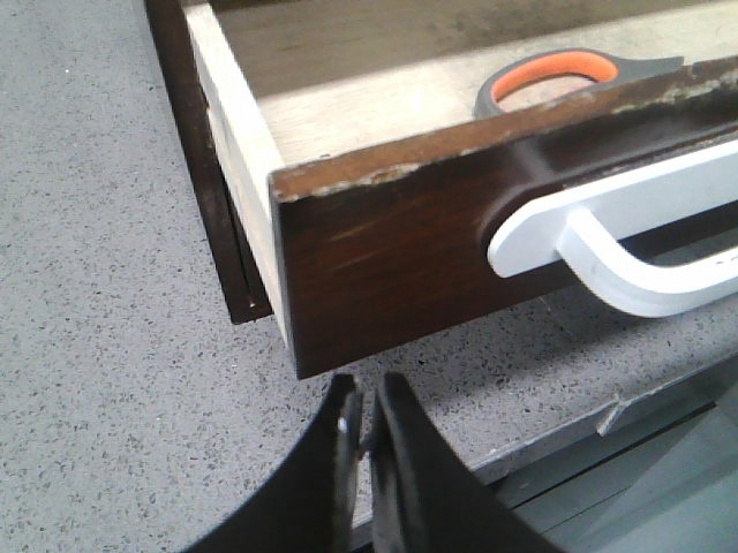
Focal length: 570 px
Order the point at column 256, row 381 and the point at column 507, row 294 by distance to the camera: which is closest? The point at column 507, row 294.
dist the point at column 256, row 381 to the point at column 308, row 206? About 20.1cm.
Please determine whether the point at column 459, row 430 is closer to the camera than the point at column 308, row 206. No.
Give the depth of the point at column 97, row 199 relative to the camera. About 38.1cm.
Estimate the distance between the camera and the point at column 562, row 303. About 33.2cm.
